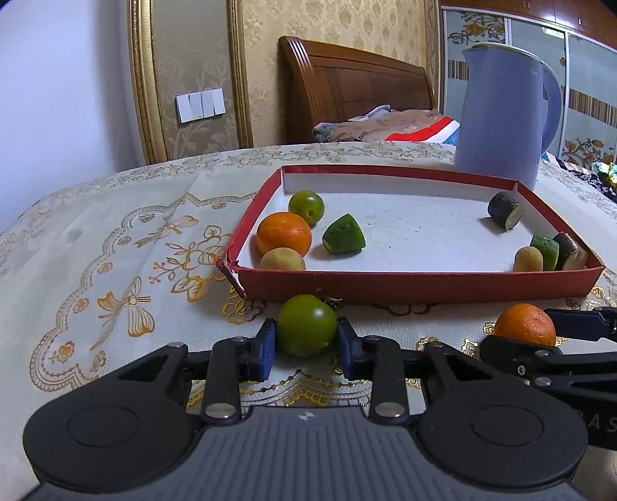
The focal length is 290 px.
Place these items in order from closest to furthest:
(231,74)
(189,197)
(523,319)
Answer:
(523,319), (189,197), (231,74)

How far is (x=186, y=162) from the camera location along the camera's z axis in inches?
20.25

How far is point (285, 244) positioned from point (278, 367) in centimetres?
9.4

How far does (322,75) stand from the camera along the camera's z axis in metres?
1.092

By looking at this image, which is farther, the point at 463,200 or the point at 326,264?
the point at 463,200

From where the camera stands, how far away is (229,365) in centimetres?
8.2

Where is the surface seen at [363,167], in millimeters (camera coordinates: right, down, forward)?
(67, -104, 320)

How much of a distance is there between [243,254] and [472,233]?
0.717ft

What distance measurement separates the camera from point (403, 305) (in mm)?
186

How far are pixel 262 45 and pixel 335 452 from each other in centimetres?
122.7

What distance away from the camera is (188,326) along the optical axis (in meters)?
0.177

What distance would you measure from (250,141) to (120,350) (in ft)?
3.214

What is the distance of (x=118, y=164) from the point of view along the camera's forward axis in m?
0.727

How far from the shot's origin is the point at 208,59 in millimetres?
737

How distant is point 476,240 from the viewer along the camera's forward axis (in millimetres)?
246

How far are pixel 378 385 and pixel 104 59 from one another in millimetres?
987

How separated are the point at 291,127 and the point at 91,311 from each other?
113.1cm

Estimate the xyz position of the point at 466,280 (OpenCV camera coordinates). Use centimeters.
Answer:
(10.2, 1.6, 16.3)

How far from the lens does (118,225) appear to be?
1.006 feet

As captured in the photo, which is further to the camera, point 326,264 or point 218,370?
point 326,264

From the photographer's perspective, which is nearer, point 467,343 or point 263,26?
point 467,343

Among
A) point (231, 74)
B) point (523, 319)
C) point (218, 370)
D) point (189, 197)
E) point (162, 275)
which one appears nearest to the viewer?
point (218, 370)

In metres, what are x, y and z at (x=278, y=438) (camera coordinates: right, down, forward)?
(-0.006, 0.038, 0.052)
